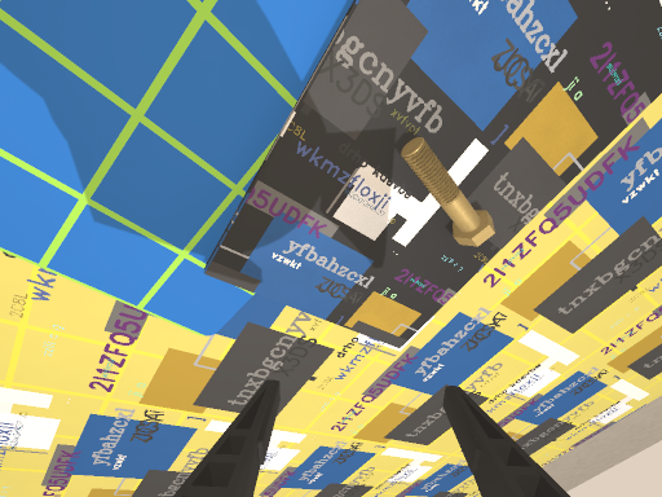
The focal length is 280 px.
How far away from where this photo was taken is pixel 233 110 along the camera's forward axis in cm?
12.4

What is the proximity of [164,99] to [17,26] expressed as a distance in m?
0.05

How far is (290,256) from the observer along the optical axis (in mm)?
156

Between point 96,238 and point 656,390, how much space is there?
630mm

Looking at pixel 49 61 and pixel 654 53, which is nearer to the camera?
pixel 49 61

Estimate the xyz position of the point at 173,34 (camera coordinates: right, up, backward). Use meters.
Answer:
(-0.060, 0.082, -0.108)

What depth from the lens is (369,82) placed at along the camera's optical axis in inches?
4.65

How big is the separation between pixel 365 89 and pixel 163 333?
186mm

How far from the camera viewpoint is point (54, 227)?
0.448 ft

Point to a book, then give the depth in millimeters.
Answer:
(480, 115), 133 millimeters

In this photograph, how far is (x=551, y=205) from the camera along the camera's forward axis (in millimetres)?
185

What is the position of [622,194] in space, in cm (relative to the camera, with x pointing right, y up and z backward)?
(19.8, 3.6, -19.1)

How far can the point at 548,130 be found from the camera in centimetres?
14.3

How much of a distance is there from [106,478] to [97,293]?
22.3 cm

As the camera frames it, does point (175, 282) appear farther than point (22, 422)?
No

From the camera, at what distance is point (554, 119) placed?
0.462 feet

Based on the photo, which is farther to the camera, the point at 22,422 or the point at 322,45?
the point at 22,422

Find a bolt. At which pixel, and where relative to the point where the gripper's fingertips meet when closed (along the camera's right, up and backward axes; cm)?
[448,194], offset (4.4, 8.3, -2.4)

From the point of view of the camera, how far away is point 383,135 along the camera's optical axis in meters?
0.13
